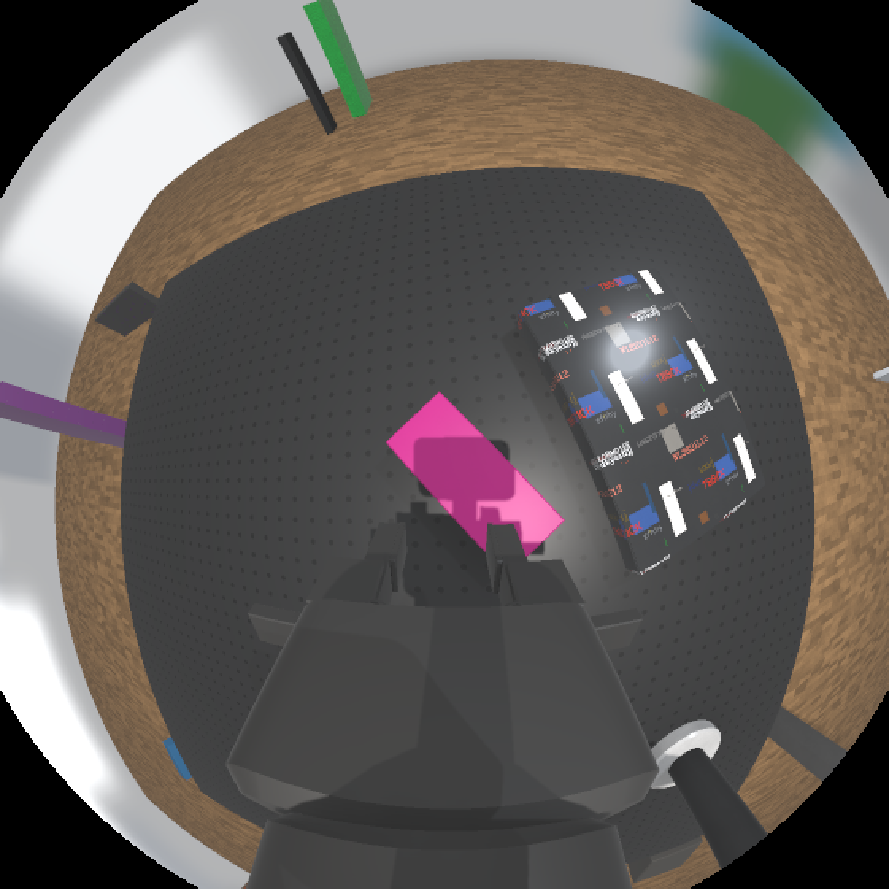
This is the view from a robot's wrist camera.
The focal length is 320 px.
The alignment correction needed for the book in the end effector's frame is 0.141 meters right and 0.049 meters up.
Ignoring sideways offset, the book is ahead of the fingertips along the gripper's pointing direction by 0.072 meters.
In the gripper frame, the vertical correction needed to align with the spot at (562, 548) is 0.051 meters down.
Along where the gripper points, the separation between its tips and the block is 0.070 meters.
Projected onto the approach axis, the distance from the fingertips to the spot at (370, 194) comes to 0.253 meters.
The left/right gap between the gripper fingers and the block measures 0.016 meters right.
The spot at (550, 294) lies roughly 0.224 meters from the fingertips.
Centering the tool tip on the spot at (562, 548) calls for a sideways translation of 0.085 meters right.
